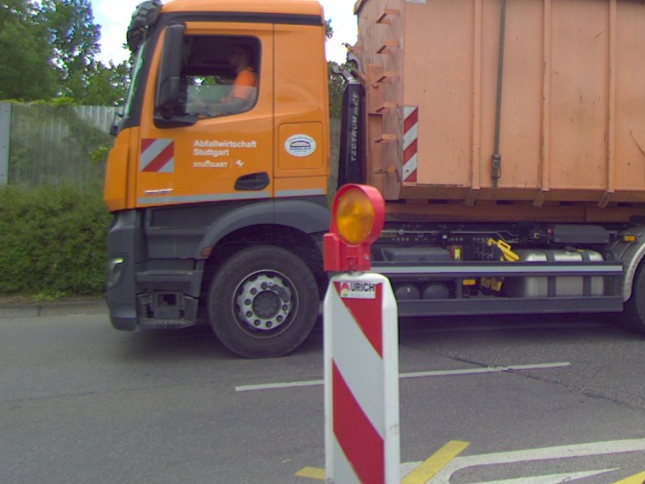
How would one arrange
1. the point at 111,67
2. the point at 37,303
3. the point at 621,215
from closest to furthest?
the point at 621,215
the point at 37,303
the point at 111,67

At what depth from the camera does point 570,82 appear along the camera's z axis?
6.86 m

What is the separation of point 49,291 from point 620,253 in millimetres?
6594

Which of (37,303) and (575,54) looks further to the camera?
(37,303)

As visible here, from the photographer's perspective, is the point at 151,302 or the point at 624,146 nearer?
the point at 624,146

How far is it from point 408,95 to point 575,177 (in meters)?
1.95

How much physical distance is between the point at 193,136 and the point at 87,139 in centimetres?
522

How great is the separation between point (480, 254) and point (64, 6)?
111 ft

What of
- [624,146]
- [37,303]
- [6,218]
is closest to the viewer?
[624,146]

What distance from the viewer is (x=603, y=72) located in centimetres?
690

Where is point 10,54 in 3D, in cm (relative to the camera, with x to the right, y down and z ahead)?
(-1183, -697, 2873)

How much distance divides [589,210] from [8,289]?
6.91m

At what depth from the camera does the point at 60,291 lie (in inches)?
357

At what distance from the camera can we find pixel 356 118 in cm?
659

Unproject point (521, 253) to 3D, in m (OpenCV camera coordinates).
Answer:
(1.97, 0.11, 6.82)

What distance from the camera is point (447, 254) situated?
265 inches

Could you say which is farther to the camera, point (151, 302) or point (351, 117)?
point (151, 302)

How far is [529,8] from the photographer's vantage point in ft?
22.1

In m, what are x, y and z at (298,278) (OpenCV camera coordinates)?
(-0.19, 0.31, 6.50)

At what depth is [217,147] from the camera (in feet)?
21.3

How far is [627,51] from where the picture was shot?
6.94 meters

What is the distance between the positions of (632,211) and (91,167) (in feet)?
25.6

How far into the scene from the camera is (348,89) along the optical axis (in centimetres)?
656
